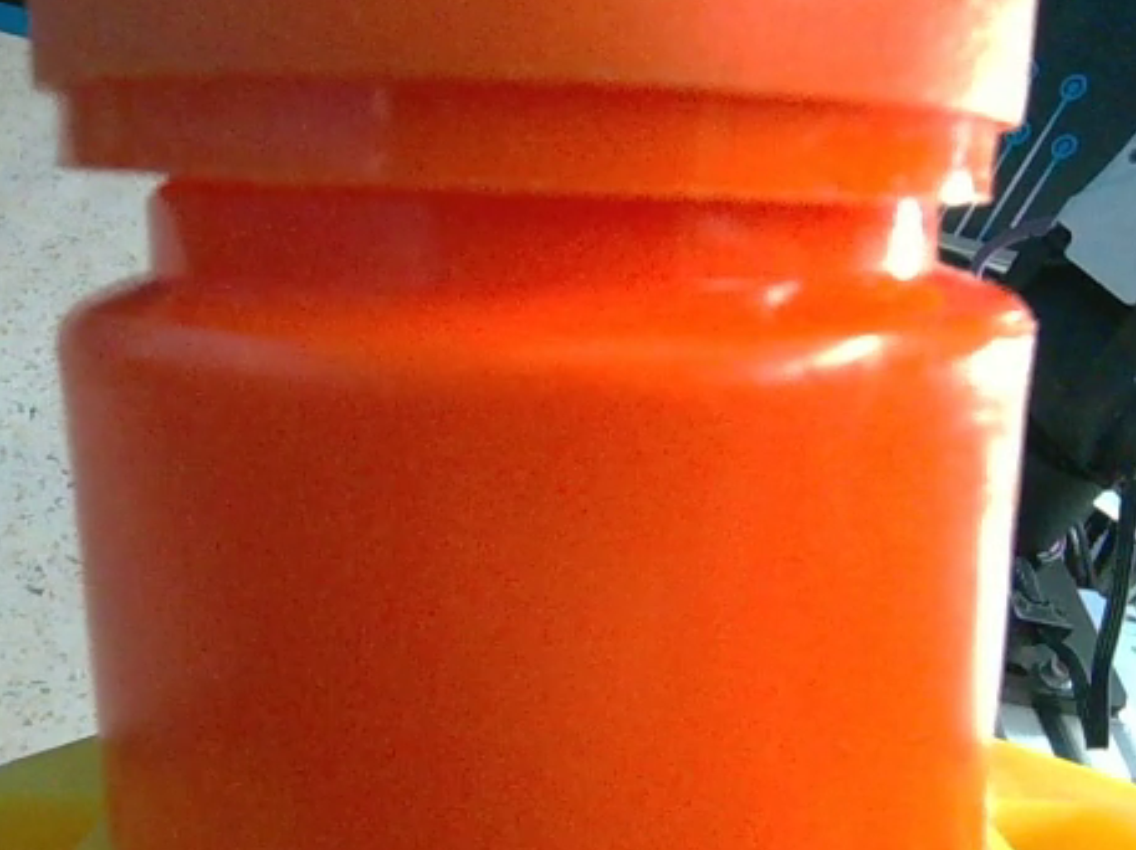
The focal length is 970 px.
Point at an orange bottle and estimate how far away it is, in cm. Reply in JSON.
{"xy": [548, 413], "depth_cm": 4.3}
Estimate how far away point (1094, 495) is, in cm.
40.9
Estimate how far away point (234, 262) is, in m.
0.05
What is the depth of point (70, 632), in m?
0.31
